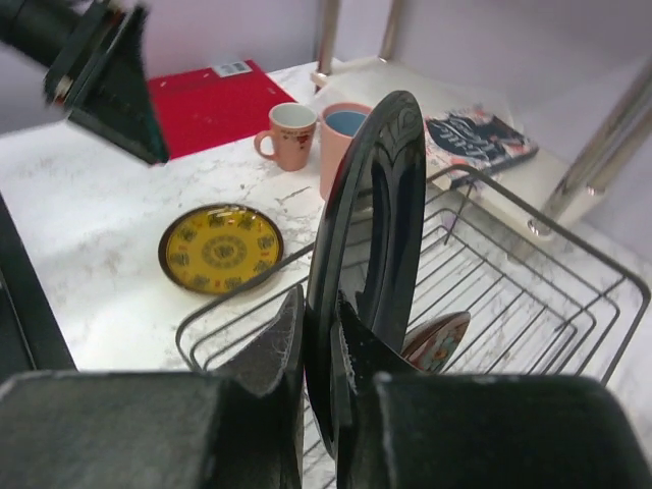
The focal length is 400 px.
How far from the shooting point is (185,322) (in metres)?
0.43

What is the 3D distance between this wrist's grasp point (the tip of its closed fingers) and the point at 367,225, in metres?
0.05

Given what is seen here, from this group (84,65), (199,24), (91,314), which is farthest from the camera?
(199,24)

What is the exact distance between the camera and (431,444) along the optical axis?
0.03 m

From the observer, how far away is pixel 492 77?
2.190ft

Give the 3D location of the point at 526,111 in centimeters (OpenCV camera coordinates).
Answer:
(33.1, -22.0, 64.7)

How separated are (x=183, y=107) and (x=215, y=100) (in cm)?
6.1

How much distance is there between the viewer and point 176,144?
64.0cm

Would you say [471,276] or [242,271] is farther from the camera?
[471,276]

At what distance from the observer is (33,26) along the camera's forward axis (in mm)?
286

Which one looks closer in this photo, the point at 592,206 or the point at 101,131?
the point at 101,131

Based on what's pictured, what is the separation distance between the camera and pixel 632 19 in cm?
50.0

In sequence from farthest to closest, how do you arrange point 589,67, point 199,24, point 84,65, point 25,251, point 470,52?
point 199,24, point 470,52, point 589,67, point 25,251, point 84,65

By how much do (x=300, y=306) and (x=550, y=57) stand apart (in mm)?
651

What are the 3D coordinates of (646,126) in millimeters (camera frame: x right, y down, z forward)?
(412, -152, 503)

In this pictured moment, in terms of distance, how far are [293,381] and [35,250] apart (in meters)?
0.53

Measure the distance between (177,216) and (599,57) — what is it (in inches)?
24.33

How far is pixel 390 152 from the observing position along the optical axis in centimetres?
17.3

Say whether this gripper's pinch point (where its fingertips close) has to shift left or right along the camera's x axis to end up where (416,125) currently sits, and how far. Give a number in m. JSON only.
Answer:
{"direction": "right", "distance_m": 0.043}

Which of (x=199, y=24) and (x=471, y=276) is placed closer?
(x=471, y=276)

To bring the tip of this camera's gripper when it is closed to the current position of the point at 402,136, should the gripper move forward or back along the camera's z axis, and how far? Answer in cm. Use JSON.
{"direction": "forward", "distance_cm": 2.5}

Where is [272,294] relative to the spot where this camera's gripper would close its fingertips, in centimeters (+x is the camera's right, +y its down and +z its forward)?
(-6.0, 3.8, 32.5)

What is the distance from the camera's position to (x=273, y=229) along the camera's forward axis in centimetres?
52.2

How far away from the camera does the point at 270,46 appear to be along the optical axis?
873mm

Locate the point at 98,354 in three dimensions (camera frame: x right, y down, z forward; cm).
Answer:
(-23.1, 11.1, 40.3)

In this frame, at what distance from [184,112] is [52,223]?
302mm

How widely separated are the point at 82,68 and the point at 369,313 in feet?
0.92
